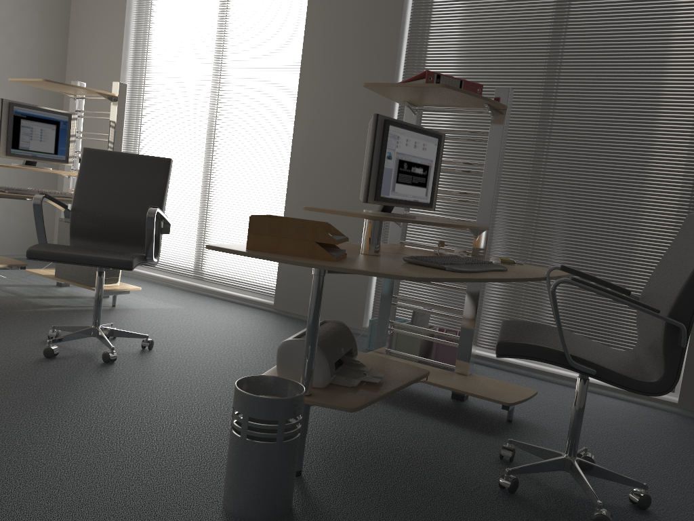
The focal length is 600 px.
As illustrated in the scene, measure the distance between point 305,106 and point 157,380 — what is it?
247 cm

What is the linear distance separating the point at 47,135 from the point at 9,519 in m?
3.19

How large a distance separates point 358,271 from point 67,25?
5.37 meters

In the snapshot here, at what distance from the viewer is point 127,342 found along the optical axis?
3.35 m

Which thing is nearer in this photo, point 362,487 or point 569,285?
point 362,487

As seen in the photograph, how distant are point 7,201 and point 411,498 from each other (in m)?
5.13

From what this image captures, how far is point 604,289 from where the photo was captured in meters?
1.84

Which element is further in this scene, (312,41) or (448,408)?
(312,41)

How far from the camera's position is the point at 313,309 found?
196 cm

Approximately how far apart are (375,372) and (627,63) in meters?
2.47

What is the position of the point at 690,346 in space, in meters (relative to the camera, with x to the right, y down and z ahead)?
(1.87, 0.47, 3.28)

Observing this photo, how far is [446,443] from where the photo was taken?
247 centimetres

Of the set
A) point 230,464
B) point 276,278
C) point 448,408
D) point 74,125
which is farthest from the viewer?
point 276,278

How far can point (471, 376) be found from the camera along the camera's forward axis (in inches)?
119

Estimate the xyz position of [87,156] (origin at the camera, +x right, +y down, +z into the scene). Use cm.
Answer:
(-143, -57, 332)

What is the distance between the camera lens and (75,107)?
451cm

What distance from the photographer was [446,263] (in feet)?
7.16

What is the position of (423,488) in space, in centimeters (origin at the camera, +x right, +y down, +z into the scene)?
(26, 78, 204)

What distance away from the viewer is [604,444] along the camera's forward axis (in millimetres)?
2689

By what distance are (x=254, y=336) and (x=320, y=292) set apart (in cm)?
199

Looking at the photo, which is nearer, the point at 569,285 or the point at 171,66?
the point at 569,285

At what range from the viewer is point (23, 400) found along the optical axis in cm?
237

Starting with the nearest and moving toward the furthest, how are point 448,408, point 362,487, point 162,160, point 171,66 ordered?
point 362,487 → point 448,408 → point 162,160 → point 171,66
